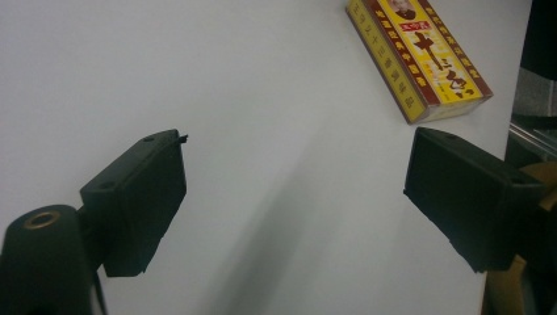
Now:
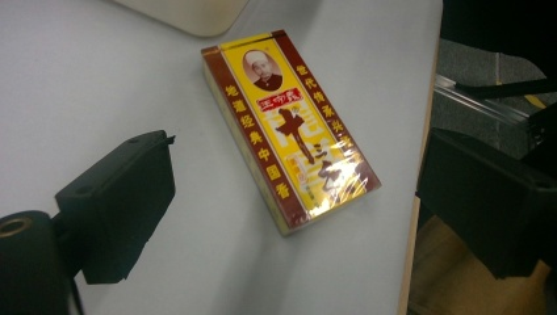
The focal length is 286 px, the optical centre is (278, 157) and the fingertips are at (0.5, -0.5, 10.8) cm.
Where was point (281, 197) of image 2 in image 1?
[420, 85]
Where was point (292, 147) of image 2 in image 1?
[426, 57]
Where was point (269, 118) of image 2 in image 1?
[408, 36]
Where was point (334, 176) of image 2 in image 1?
[458, 81]
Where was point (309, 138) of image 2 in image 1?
[438, 54]
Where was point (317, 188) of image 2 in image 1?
[445, 85]
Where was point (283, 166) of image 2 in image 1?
[420, 66]
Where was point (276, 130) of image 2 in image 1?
[414, 44]
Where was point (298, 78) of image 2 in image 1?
[427, 15]
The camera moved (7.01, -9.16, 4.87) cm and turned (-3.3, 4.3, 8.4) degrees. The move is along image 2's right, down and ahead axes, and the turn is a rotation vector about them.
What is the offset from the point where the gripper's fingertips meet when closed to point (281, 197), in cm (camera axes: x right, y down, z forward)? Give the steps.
In image 1: (420, 85)
Lens distortion: small
Without the rotation = (420, 85) rotated by (3.3, -4.3, -8.4) degrees = (384, 52)
Shift in y = 52 - 197 = -145 px
Pixels from centre = 52 - 157 = -105 px
Depth = (focal length × move down - pixels from centre × move ahead) / shift = (286 × (-9.16) - (-105) × 4.87) / (-145) = (-2619.76 - (-511.35)) / (-145) = -2108.41 / (-145) = 14.5 cm
Right of the camera = (x - centre x) × depth / focal length = (281 - 278) × 14.5 / 286 = 0.2 cm
Down from the camera = (y - centre y) × depth / focal length = (197 - 157) × 14.5 / 286 = 2.0 cm
Offset = (right, down, depth) - fingertips = (0.2, 2.0, 14.5) - (0.5, -0.5, 10.8) = (-0.3, 2.5, 3.7) cm
Between the fingers? no
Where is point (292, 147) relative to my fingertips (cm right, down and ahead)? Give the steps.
In image 1: (426, 57)
Lens distortion: small
Without the rotation = (426, 57) rotated by (3.3, -4.3, -8.4) degrees = (386, 23)
Shift in y = 23 - 147 = -124 px
Pixels from centre = 23 - 157 = -134 px
Depth = (focal length × move down - pixels from centre × move ahead) / shift = (286 × (-9.16) - (-134) × 4.87) / (-124) = (-2619.76 - (-652.58)) / (-124) = -1967.18 / (-124) = 15.9 cm
Right of the camera = (x - centre x) × depth / focal length = (292 - 278) × 15.9 / 286 = 0.8 cm
Down from the camera = (y - centre y) × depth / focal length = (147 - 157) × 15.9 / 286 = -0.6 cm
Offset = (right, down, depth) - fingertips = (0.8, -0.6, 15.9) - (0.5, -0.5, 10.8) = (0.3, -0.1, 5.1) cm
Between the fingers? no
